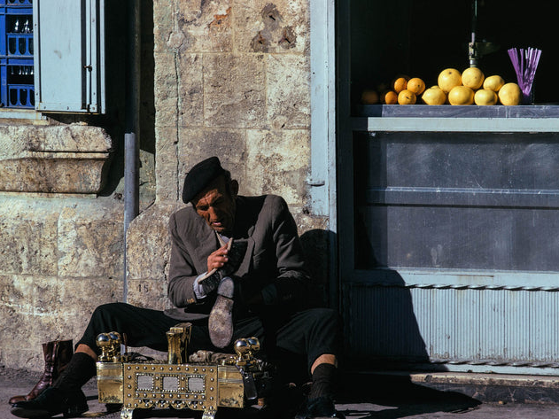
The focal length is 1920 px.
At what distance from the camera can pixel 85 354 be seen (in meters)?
9.46

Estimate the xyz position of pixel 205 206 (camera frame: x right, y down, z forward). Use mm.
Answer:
(-364, -13, 9404)

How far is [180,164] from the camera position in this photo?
10.5m

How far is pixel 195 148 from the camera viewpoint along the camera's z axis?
34.2 feet

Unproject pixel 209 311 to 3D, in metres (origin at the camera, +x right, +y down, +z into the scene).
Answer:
(-0.35, 0.51, 9.66)

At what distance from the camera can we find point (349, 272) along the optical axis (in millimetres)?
10485

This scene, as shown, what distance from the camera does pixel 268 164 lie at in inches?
405

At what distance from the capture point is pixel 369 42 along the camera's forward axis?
1084cm

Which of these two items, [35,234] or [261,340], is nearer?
[261,340]

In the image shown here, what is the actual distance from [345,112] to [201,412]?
1.85 meters

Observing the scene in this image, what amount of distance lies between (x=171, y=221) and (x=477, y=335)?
1.75 m

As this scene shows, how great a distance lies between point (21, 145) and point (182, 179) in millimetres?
1416

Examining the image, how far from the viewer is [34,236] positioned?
1141 cm

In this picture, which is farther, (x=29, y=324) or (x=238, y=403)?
(x=29, y=324)

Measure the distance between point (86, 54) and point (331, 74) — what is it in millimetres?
1440

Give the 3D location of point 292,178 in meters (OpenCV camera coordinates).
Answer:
(0.07, -0.17, 10.26)

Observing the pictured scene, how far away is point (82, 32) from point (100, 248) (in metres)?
1.40

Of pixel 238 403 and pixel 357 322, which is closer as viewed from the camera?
pixel 238 403

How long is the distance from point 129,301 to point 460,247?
6.05 ft

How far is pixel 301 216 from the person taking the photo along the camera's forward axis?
1021 centimetres

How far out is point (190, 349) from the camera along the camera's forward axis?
9.50m
